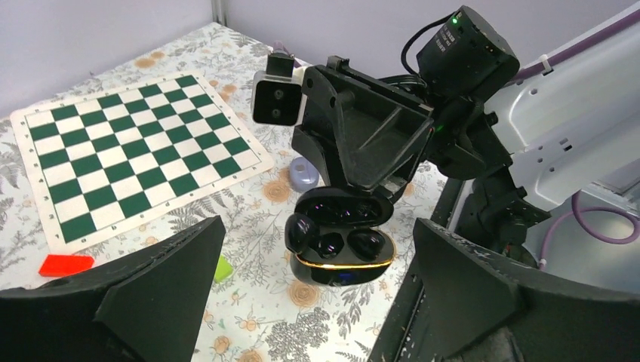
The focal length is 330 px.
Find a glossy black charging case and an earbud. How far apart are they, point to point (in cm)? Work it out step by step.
Glossy black charging case: at (345, 211), depth ≈ 16.3 cm
Earbud: at (365, 240), depth ≈ 16.0 cm
Gap across the image ≈ 1.7 cm
Depth gap = 16.3 − 16.0 = 0.3 cm
Distance = √(gap across the image² + depth gap²) = √(1.7² + 0.3²) = 1.7 cm
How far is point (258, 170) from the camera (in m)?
0.552
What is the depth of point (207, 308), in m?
0.398
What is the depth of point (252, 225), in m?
0.482
